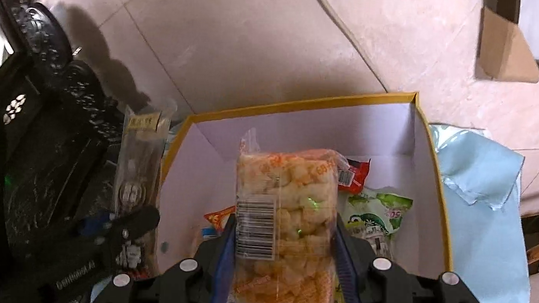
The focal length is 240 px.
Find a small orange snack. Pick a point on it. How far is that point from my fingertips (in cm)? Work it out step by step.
Where the fingertips would meet: at (288, 225), depth ≈ 12.9 cm
Small orange snack: at (285, 206), depth ≈ 10.6 cm
Ahead = object depth − fingertip depth = 10.6 − 12.9 = -2.3 cm
Right of the fingertips ≈ -0.1 cm
Down from the fingertips ≈ -1.6 cm
Straight-line distance = √(ahead² + right² + down²) = √((-2.3)² + (-0.1)² + (-1.6)²) = 2.8 cm
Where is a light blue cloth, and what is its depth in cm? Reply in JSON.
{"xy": [479, 170], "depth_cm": 25.0}
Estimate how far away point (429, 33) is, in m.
0.22
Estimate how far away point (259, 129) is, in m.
0.33
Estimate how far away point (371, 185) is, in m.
0.31
